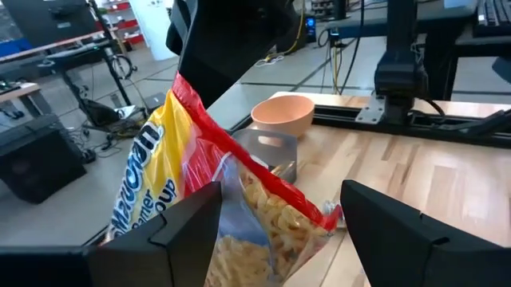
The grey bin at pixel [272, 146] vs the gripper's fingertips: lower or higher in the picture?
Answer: Higher.
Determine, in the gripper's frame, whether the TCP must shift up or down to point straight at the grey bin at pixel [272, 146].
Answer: Down.
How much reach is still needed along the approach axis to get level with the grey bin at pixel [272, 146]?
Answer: Approx. 39.8 cm.
